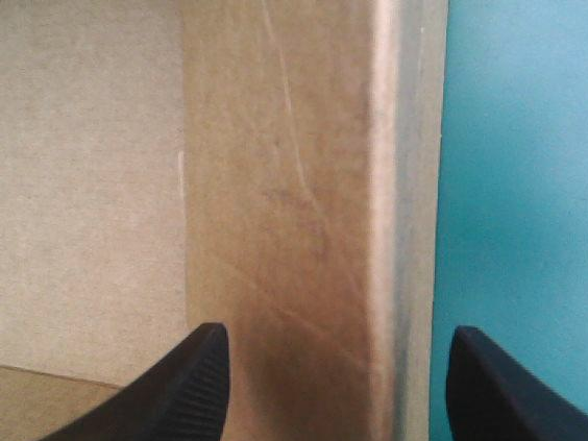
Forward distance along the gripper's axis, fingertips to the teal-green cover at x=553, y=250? Approx. 5.9 centimeters
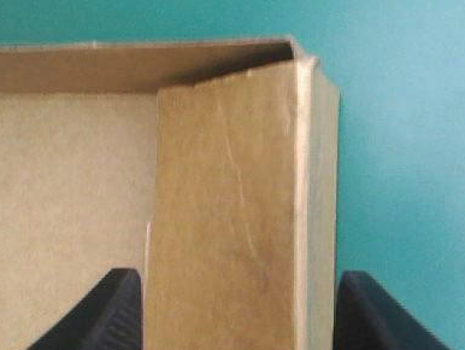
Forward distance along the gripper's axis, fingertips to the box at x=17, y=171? Approx. 19.4 centimeters
